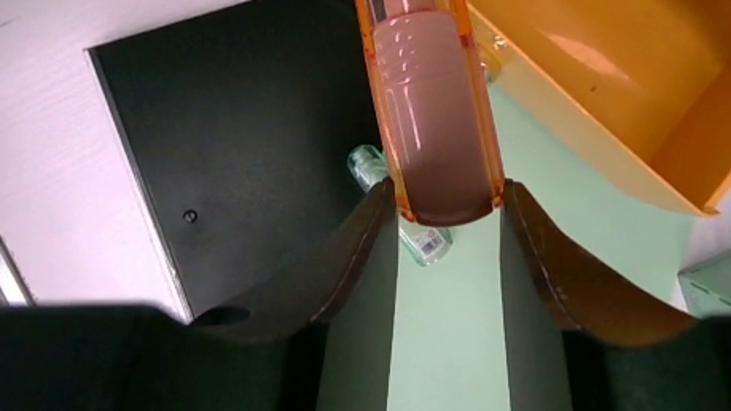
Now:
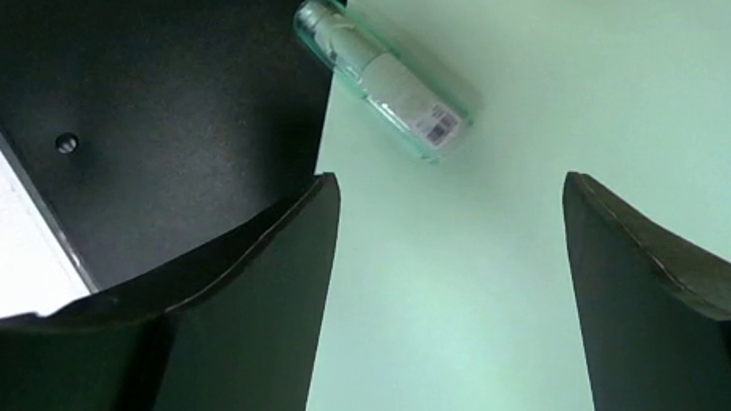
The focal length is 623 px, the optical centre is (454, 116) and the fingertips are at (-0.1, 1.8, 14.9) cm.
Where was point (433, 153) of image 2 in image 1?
[424, 260]
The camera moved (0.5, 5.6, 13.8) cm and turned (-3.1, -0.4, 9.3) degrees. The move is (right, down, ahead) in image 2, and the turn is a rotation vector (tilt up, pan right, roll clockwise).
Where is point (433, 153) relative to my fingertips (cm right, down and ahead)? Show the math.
In image 1: (424, 260)
Lens distortion: small
With the camera's turn undone = (424, 260) rotated by (3.1, 0.4, -9.3) degrees = (449, 228)
Parallax in y = 228 - 153 = 75 px
Pixels from centre = 228 - 116 = 112 px
Depth = (focal length × move down - pixels from centre × move ahead) / parallax = (623 × 5.6 - 112 × 13.8) / 75 = (3488.8 - 1545.6) / 75 = 1943.2 / 75 = 25.9 cm
Right of the camera = (x - centre x) × depth / focal length = (433 - 454) × 25.9 / 623 = -0.9 cm
Down from the camera = (y - centre y) × depth / focal length = (153 - 116) × 25.9 / 623 = 1.5 cm
From the fingertips = (right, down, depth) - fingertips = (-0.9, 1.5, 25.9) - (-0.1, 1.8, 14.9) = (-0.8, -0.3, 11.0) cm
Would the fingertips close on that exact spot? no
